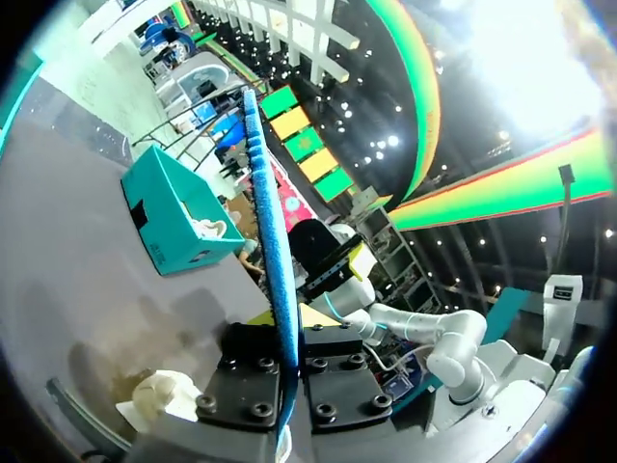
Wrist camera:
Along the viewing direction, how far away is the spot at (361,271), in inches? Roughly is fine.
Around 7in
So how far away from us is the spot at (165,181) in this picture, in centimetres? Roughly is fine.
Around 38cm
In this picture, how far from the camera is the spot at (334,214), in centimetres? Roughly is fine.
Around 660cm
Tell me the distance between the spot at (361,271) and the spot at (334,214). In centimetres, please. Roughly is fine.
Around 652cm
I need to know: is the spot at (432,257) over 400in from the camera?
No
